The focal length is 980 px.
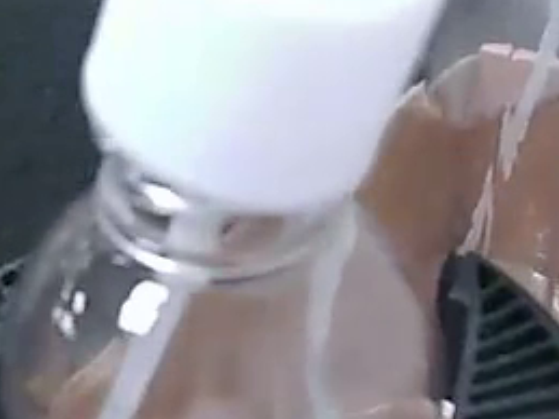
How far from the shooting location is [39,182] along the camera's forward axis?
226 mm

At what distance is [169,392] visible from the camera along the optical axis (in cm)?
9.8

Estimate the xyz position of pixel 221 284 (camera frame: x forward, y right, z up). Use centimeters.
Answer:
(9.5, -0.6, -0.7)

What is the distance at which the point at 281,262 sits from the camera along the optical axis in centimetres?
9.6

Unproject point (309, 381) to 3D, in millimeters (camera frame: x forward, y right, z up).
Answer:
(102, 3, -17)

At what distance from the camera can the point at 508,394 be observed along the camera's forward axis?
102mm

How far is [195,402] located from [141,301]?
0.038 ft

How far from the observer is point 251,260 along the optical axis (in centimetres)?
9.5

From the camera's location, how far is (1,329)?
0.348 feet

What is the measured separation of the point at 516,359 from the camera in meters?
0.105

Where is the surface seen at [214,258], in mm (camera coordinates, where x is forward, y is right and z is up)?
(94, -6, -5)

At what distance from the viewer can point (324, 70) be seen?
8.2 centimetres

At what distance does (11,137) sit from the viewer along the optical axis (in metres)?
0.238
